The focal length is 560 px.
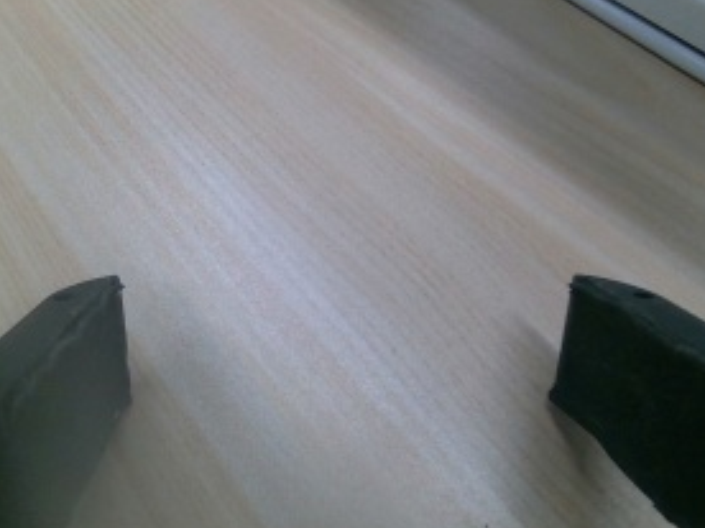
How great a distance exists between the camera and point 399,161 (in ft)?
0.424

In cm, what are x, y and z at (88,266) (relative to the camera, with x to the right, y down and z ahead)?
(-5.5, 0.0, 11.0)

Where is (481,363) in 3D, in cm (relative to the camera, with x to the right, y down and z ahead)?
(2.4, 1.9, 10.6)

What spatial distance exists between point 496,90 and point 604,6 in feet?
0.133

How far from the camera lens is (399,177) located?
127 mm

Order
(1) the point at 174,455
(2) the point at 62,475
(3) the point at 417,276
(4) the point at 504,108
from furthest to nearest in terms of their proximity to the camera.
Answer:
(4) the point at 504,108
(3) the point at 417,276
(1) the point at 174,455
(2) the point at 62,475

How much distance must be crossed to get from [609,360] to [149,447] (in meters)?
0.074

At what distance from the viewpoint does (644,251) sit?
122mm

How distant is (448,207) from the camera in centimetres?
12.4

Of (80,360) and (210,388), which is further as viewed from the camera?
(210,388)

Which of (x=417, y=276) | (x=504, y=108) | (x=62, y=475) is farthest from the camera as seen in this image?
(x=504, y=108)

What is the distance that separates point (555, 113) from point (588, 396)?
3.11 inches

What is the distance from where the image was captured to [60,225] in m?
0.114

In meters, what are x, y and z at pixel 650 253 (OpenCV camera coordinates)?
(0.061, -0.002, 0.121)

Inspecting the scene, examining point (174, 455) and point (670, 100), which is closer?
point (174, 455)

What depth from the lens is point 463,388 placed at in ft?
0.340

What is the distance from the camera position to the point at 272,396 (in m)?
0.100

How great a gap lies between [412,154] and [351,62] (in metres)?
0.033

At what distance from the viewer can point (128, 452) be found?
9.3 cm

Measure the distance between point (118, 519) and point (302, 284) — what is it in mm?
54

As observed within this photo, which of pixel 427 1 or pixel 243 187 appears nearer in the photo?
pixel 243 187

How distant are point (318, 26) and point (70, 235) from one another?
86 millimetres

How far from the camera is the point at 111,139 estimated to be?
12.7cm
